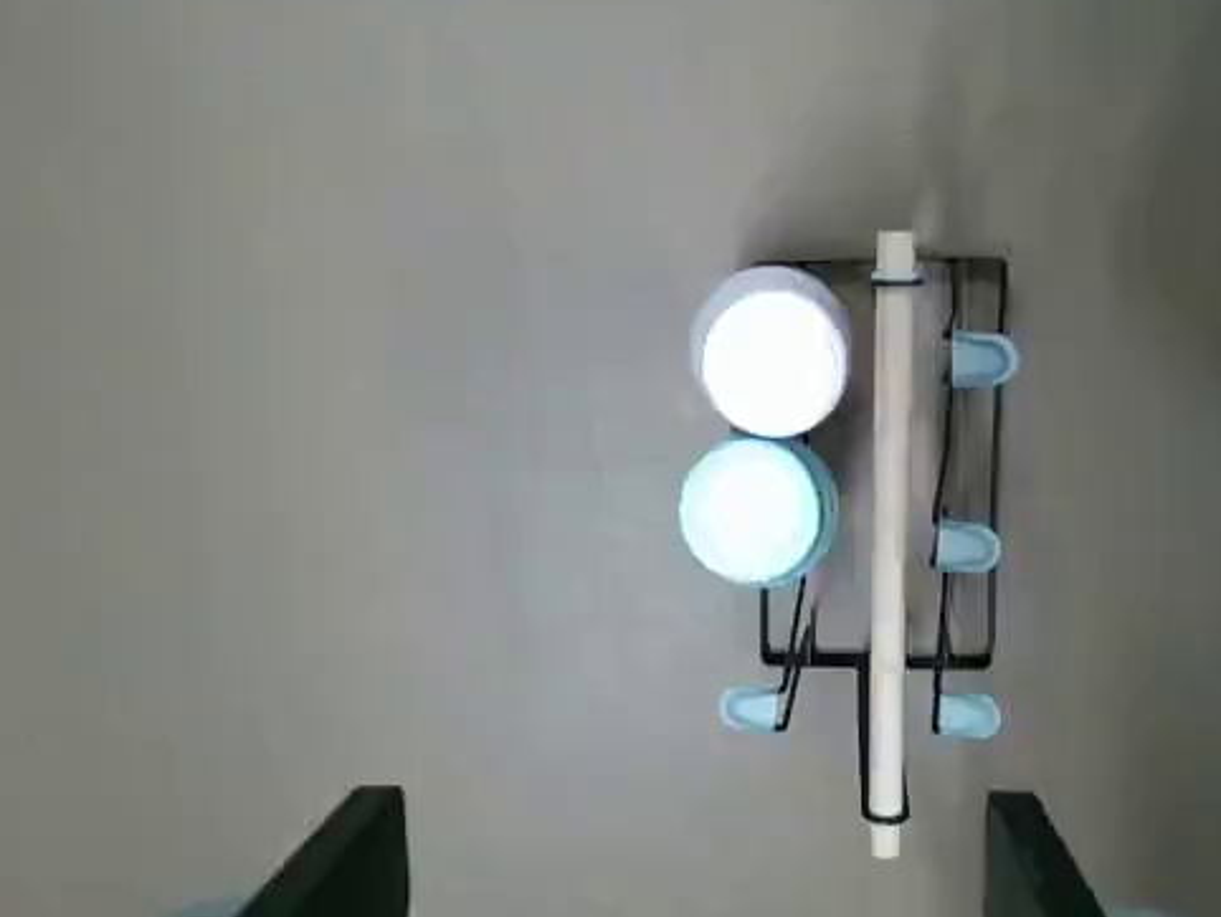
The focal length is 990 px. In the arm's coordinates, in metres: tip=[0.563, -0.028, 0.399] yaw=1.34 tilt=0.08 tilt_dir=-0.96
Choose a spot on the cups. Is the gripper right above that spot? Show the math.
Cups: at (756, 515)
Spot straight below the gripper: (777, 499)
Gap right in the picture ≈ -0.008 m
Gap up in the picture ≈ -0.007 m
Picture right, in the arm's axes = (cos(yaw), sin(yaw)) = (cos(1.34), sin(1.34)) = (0.229, 0.973)
Picture up, in the arm's axes = (-sin(yaw), cos(yaw)) = (-0.973, 0.229)
Move = gap right × picture right + gap up × picture up = -0.008 × (0.229, 0.973) + (-0.007) × (-0.973, 0.229) = (0.005, -0.009) m
New position = tip + move = (0.563, -0.028) + (0.005, -0.009) = (0.568, -0.037) m
Distance to move = √(0.005² + (-0.009)²) = 0.010 m
Lined up (within 0.02 m)? 0.010 < 0.02, so yes
